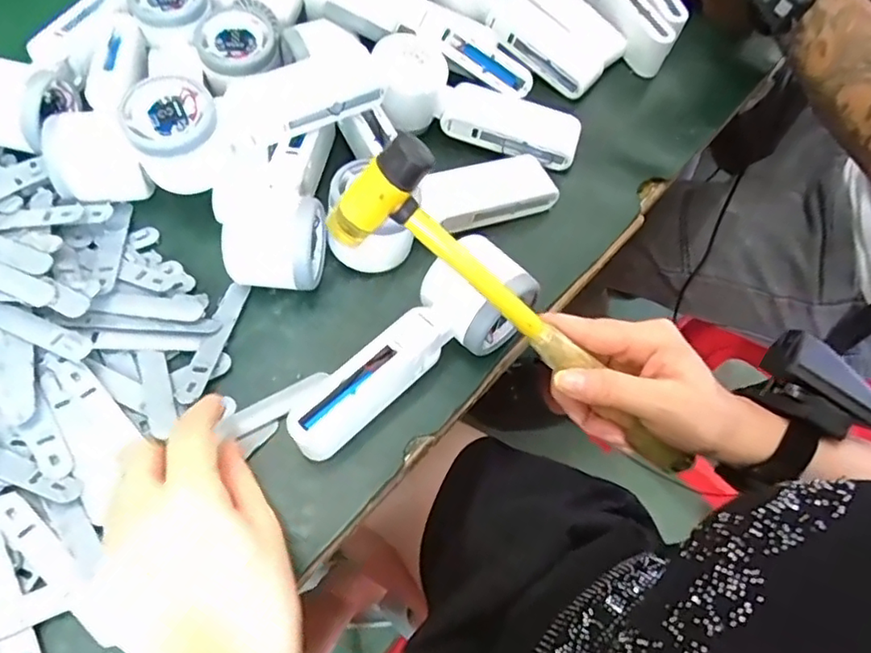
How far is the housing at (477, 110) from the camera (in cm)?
44.7
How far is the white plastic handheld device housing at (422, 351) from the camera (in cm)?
35.0
